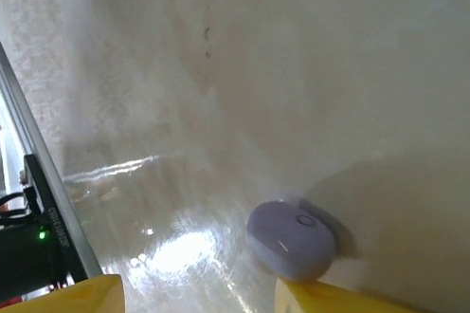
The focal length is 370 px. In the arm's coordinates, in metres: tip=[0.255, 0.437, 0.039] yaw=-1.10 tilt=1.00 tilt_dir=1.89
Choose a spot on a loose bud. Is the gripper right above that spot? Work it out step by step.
Loose bud: pixel (292, 241)
Going straight down, the gripper lands at: (269, 258)
Error right in the picture ≈ 0.017 m
Error up in the picture ≈ 0.018 m
Picture right, in the arm's axes = (cos(yaw), sin(yaw)) = (cos(-1.10), sin(-1.10)) = (0.454, -0.891)
Picture up, in the arm's axes = (-sin(yaw), cos(yaw)) = (0.891, 0.454)
Move = error right · picture right + error up · picture up = 0.017 · (0.454, -0.891) + 0.018 · (0.891, 0.454) = (0.024, -0.007) m
Target = tip + move = (0.255, 0.437) + (0.024, -0.007) = (0.279, 0.430) m
Length of the move = √(0.024² + (-0.007)²) = 0.025 m
Lined up (within 0.02 m)? 0.025 ≥ 0.02, so no
